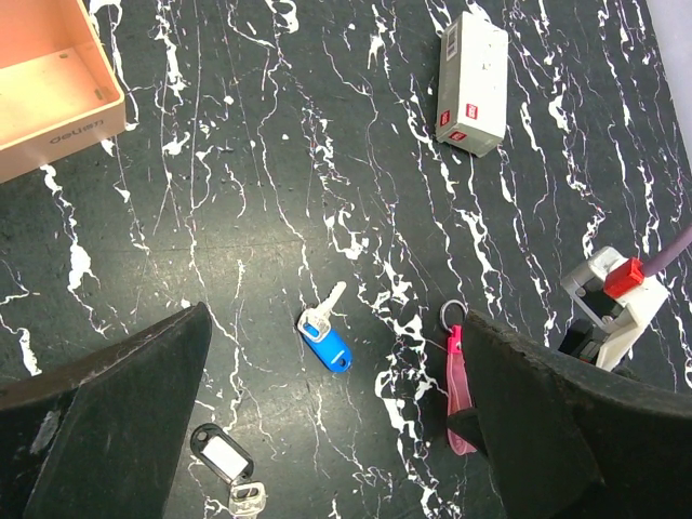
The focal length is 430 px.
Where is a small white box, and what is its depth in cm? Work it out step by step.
Location: (471, 94)
Edge pixels: (438, 82), (506, 86)
Apparent span = sqrt((506 - 438)^2 + (86 - 82)^2) = 68 px
True span ≈ 6.1 cm
Depth = focal length * true span / apparent span = 430 * 6.1 / 68 = 38.6 cm
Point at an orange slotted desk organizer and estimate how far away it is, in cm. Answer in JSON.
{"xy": [61, 94], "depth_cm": 26.6}
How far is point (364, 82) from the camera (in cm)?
36.5
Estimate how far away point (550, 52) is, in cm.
47.4
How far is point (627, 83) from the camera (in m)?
0.528
